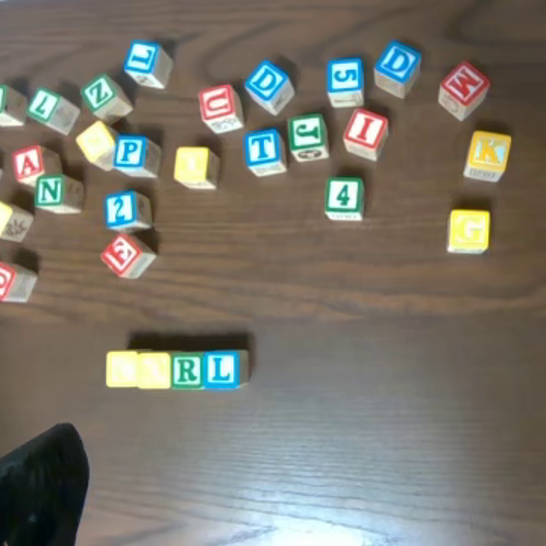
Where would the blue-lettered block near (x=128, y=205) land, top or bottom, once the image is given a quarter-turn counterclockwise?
bottom
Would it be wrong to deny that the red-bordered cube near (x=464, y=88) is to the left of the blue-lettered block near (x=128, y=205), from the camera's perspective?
no
